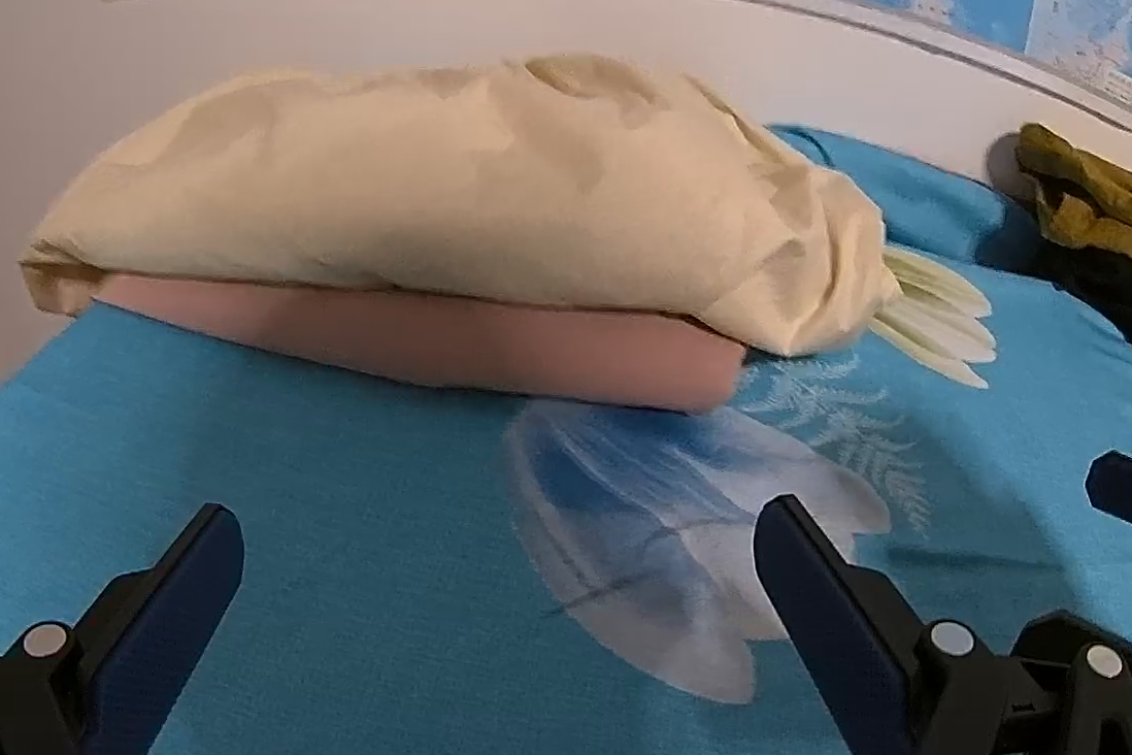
> Need depth of the folded pink blanket @ x=453, y=341 from the camera. Answer in centimeters.
Around 22.8 cm.
> Which one is more in the foreground, the cream pillow @ x=453, y=197 or the blue bedsheet @ x=339, y=651?
The blue bedsheet.
> Before I do anything, I need to know how wide the folded pink blanket @ x=453, y=341 is. Answer in centimeters.
Around 3.4 cm.
> Between the cream pillow @ x=453, y=197 and the blue bedsheet @ x=339, y=651, what's the distance (centimeters)?
Around 15.1 cm.
